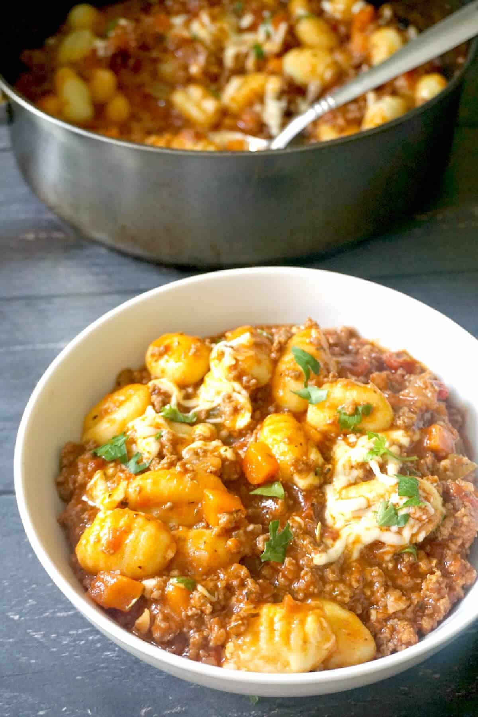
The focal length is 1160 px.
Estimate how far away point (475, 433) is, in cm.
41.7
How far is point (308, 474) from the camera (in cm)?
38.6
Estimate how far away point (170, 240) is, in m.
0.507
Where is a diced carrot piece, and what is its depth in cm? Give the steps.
Pixel: (115, 591)
Edges: (89, 587), (141, 594)
Size in pixels = √((141 - 89)² + (594 - 587)²) = 52 px
Real size ≈ 1.7 cm
Depth = focal length · real size / size in pixels = 1160 · 1.7 / 52 = 37.9 cm
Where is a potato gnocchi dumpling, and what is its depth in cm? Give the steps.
Pixel: (283, 639)
Edges: (226, 654), (330, 628)
Size in pixels = √((330 - 226)² + (654 - 628)²) = 107 px
Real size ≈ 3.2 cm
Depth = focal length · real size / size in pixels = 1160 · 3.2 / 107 = 34.7 cm
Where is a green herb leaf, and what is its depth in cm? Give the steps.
Pixel: (383, 449)
Edges: (367, 437), (417, 459)
Size in pixels = √((417 - 367)² + (459 - 437)²) = 55 px
Real size ≈ 1.8 cm
Depth = focal length · real size / size in pixels = 1160 · 1.8 / 55 = 38.0 cm
